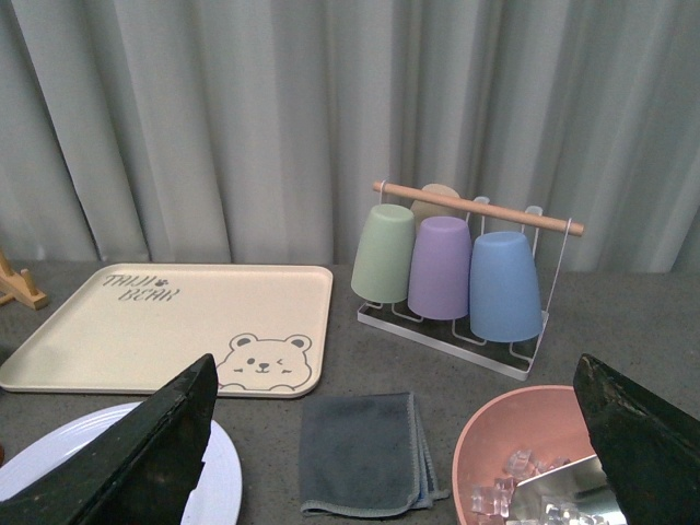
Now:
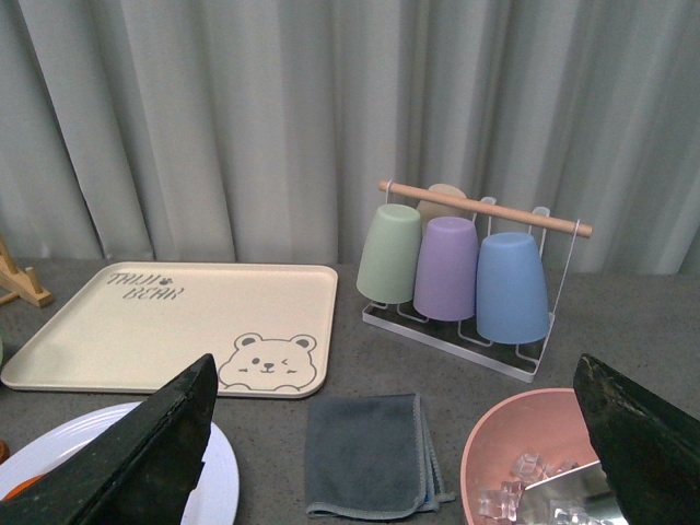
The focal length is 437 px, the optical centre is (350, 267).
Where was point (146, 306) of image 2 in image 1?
[141, 307]
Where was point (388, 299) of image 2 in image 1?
[383, 298]
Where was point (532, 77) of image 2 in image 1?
[524, 77]
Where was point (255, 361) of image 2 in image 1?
[250, 361]
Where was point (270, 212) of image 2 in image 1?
[265, 213]
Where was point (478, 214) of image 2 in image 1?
[471, 214]
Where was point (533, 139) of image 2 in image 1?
[526, 139]
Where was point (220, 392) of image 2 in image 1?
[218, 392]
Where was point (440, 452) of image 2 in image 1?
[434, 450]
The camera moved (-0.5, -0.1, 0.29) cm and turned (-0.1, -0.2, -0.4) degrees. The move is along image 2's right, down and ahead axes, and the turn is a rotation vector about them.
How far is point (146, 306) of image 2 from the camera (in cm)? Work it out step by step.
Same point in image 1: (141, 307)
Lens distortion: small
Without the rotation = (141, 307) rotated by (0.1, 0.2, 0.4) degrees = (143, 305)
Parallax in x = 143 − 146 = -3 px, too small to triangulate
Depth ≈ 64.2 cm
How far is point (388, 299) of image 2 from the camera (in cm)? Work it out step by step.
Same point in image 1: (383, 298)
Lens distortion: small
Without the rotation = (383, 298) rotated by (0.1, 0.2, 0.4) degrees = (384, 297)
Parallax in x = 384 − 388 = -4 px, too small to triangulate
Depth ≈ 54.5 cm
